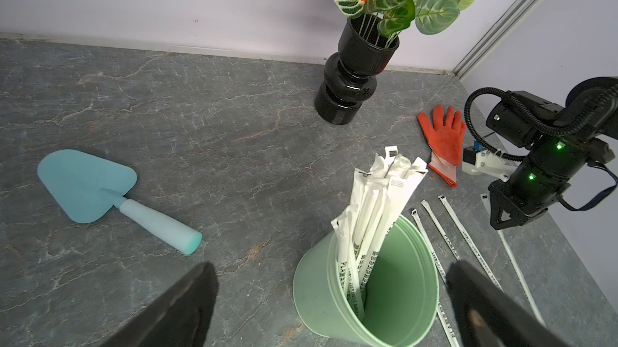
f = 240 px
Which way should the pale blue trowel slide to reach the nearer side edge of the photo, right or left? Left.
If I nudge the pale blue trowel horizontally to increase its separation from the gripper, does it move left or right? Left.
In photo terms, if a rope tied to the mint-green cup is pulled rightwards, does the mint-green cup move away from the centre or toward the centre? Away from the centre.
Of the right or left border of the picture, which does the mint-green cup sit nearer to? Right.
